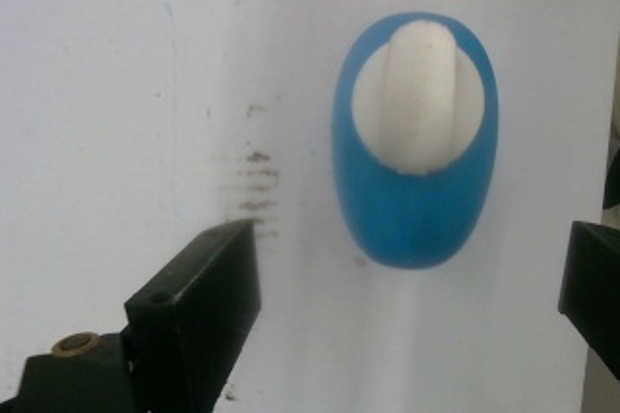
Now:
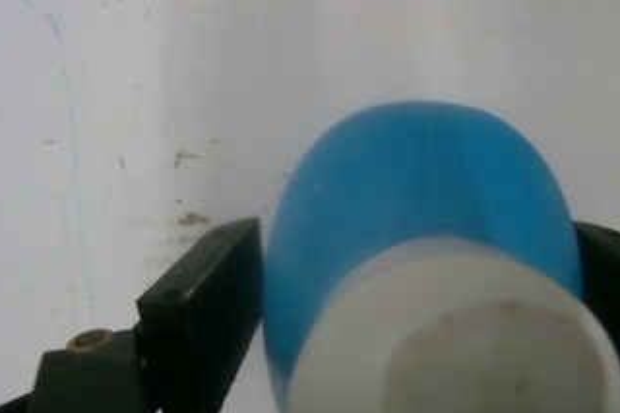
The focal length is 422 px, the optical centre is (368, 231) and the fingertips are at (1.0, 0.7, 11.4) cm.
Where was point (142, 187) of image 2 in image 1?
[221, 131]
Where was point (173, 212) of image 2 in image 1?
[243, 151]
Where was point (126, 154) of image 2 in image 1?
[212, 106]
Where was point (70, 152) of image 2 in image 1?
[172, 103]
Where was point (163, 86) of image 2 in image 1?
[243, 55]
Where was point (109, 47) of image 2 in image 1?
[206, 26]
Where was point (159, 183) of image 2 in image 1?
[234, 129]
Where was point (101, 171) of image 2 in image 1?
[193, 119]
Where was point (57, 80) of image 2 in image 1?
[167, 49]
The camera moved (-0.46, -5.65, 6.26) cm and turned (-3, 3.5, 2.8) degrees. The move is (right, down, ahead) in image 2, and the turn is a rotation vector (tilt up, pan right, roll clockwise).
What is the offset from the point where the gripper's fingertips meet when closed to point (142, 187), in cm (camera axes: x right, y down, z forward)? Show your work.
In image 1: (221, 131)
Lens distortion: small
Corrected for the turn = (221, 131) rotated by (3, -3.5, -2.8) degrees = (184, 113)
Shift in y = 113 - 187 = -74 px
Pixels from centre = 113 - 231 = -118 px
Depth = (focal length · move down - pixels from centre · move ahead) / shift = (422 · (-5.65) - (-118) · 6.26) / (-74) = (-2384.3 - (-738.68)) / (-74) = -1645.62 / (-74) = 22.2 cm
Right of the camera = (x - centre x) · depth / focal length = (142 - 368) · 22.2 / 422 = -11.9 cm
Down from the camera = (y - centre y) · depth / focal length = (187 - 231) · 22.2 / 422 = -2.3 cm
Offset = (right, down, depth) - fingertips = (-11.9, -2.3, 22.2) - (1.0, 0.7, 11.4) = (-12.9, -3.0, 10.8) cm
Is that point where the fingertips would close? no
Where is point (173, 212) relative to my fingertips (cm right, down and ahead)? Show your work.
In image 1: (243, 151)
Lens distortion: small
Corrected for the turn = (243, 151) rotated by (3, -3.5, -2.8) degrees = (208, 133)
Shift in y = 133 - 212 = -79 px
Pixels from centre = 133 - 231 = -98 px
Depth = (focal length · move down - pixels from centre · move ahead) / shift = (422 · (-5.65) - (-98) · 6.26) / (-79) = (-2384.3 - (-613.48)) / (-79) = -1770.82 / (-79) = 22.4 cm
Right of the camera = (x - centre x) · depth / focal length = (173 - 368) · 22.4 / 422 = -10.4 cm
Down from the camera = (y - centre y) · depth / focal length = (212 - 231) · 22.4 / 422 = -1.0 cm
Offset = (right, down, depth) - fingertips = (-10.4, -1.0, 22.4) - (1.0, 0.7, 11.4) = (-11.4, -1.7, 11.0) cm
Is that point where the fingertips would close? no
